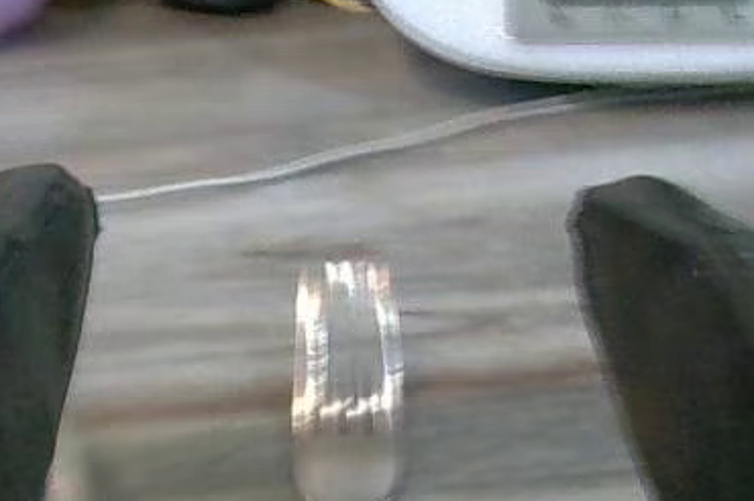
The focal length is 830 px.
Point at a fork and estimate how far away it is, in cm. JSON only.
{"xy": [349, 375], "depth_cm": 20.9}
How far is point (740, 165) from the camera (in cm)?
31.5
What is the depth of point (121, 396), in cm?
20.8
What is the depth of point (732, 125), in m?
0.35
